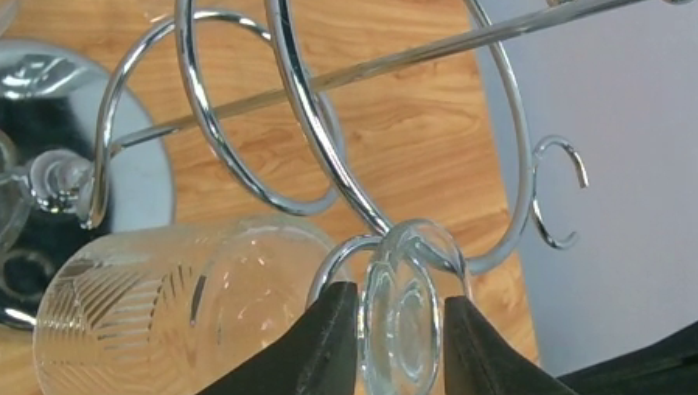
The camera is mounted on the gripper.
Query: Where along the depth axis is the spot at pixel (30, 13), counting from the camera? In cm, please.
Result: 35.8 cm
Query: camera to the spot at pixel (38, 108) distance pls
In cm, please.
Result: 33.7 cm
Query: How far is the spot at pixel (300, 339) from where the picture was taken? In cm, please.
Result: 10.8 cm
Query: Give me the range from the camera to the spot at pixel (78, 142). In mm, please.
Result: 350 mm
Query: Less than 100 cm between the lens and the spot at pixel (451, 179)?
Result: Yes
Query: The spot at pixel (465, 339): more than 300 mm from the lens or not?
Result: No
